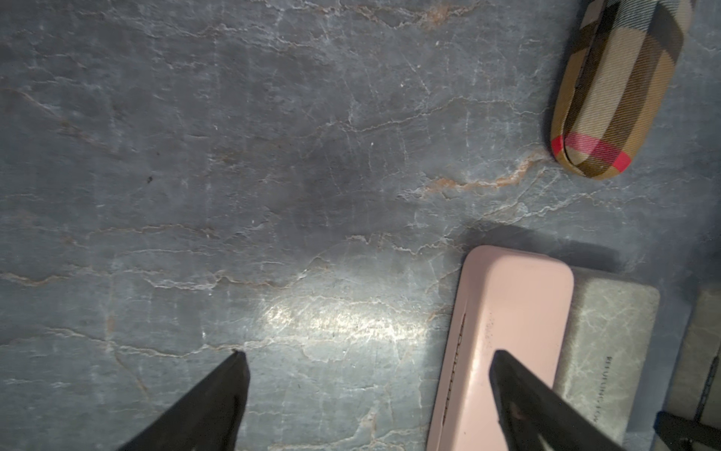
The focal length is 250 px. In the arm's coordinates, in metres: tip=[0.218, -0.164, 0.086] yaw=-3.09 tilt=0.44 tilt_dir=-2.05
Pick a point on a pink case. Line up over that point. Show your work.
Pink case: at (514, 287)
Going straight down, the gripper lands at: (337, 293)
Error right in the picture ≈ 0.104 m
Error up in the picture ≈ 0.007 m
Picture right, in the arm's axes = (cos(yaw), sin(yaw)) = (cos(-3.09), sin(-3.09)) = (-0.999, -0.052)
Picture up, in the arm's axes = (-sin(yaw), cos(yaw)) = (0.052, -0.999)
Move = error right * picture right + error up * picture up = 0.104 * (-0.999, -0.052) + 0.007 * (0.052, -0.999) = (-0.104, -0.012) m
New position = tip + move = (0.218, -0.164) + (-0.104, -0.012) = (0.114, -0.176) m
Length of the move = sqrt((-0.104)^2 + (-0.012)^2) = 0.105 m
Lined up already (within 0.02 m)? 0.105 >= 0.02, so no
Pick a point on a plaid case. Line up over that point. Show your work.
Plaid case: at (627, 47)
Going straight down, the gripper lands at: (337, 293)
Error right in the picture ≈ 0.166 m
Error up in the picture ≈ 0.140 m
Picture right, in the arm's axes = (cos(yaw), sin(yaw)) = (cos(-3.09), sin(-3.09)) = (-0.999, -0.052)
Picture up, in the arm's axes = (-sin(yaw), cos(yaw)) = (0.052, -0.999)
Move = error right * picture right + error up * picture up = 0.166 * (-0.999, -0.052) + 0.140 * (0.052, -0.999) = (-0.159, -0.148) m
New position = tip + move = (0.218, -0.164) + (-0.159, -0.148) = (0.059, -0.312) m
Length of the move = sqrt((-0.159)^2 + (-0.148)^2) = 0.217 m
Lined up already (within 0.02 m)? 0.217 >= 0.02, so no
